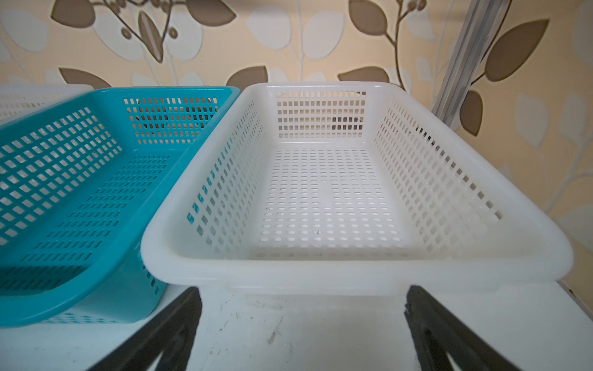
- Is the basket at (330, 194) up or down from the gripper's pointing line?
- down
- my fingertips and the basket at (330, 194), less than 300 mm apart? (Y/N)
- Y
